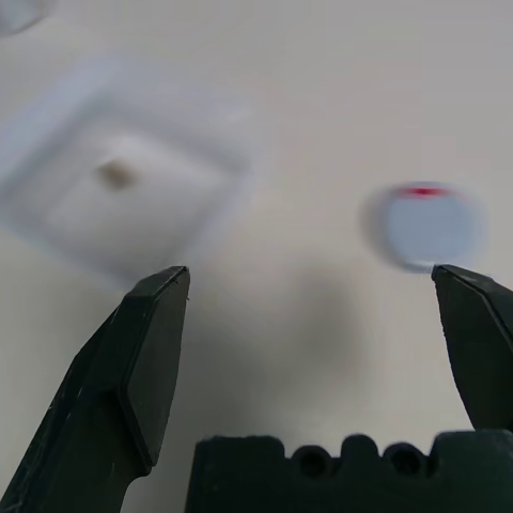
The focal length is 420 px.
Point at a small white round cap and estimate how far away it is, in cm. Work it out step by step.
Position in the image: (424, 227)
Edges: (386, 231), (478, 219)
Apparent size = sqrt((478 - 386)^2 + (231 - 219)^2) = 93 px
True size ≈ 4.7 cm
Depth = focal length * true size / apparent size = 420 * 4.7 / 93 = 21.2 cm
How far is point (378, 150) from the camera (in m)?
0.235
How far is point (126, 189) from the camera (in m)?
0.232
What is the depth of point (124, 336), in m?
0.089
